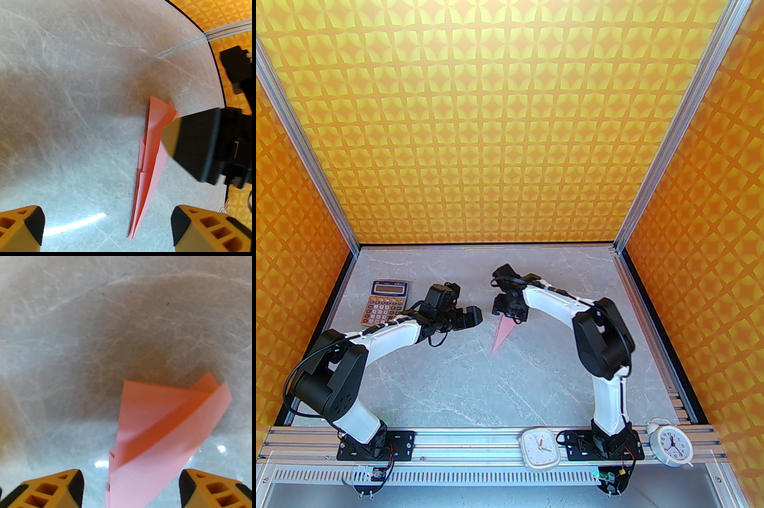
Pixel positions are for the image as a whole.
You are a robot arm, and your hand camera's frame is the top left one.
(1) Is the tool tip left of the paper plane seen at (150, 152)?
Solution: Yep
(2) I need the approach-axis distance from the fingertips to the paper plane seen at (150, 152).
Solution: About 11.3 cm along the axis.
